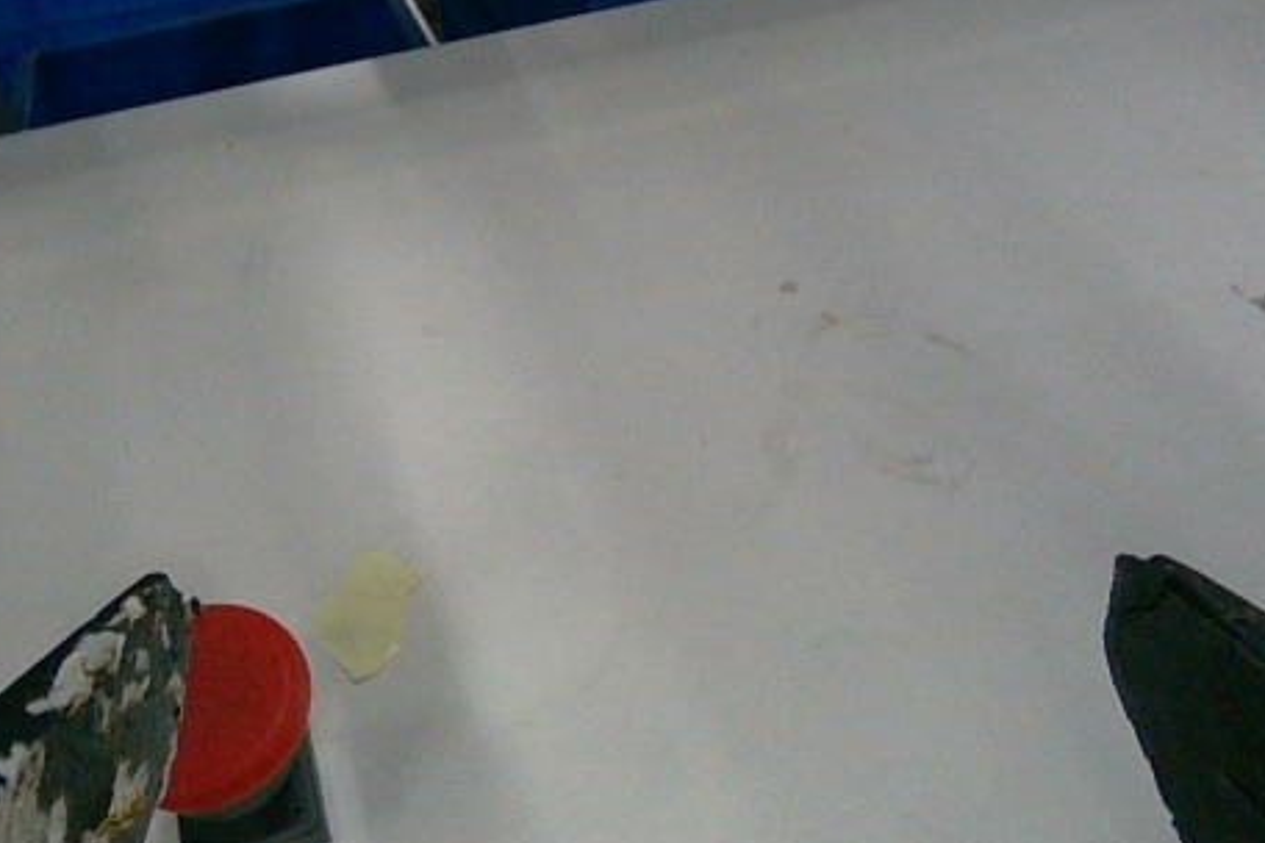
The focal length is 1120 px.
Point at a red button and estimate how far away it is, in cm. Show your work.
Location: (245, 711)
Opposite edges: (226, 809), (260, 612)
Apparent size = √((260 - 226)² + (809 - 612)²) = 200 px
True size ≈ 3.5 cm
Distance = focal length · true size / apparent size = 1120 · 3.5 / 200 = 19.6 cm
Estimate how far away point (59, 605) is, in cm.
29.1
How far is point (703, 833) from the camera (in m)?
0.253
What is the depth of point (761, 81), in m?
0.439
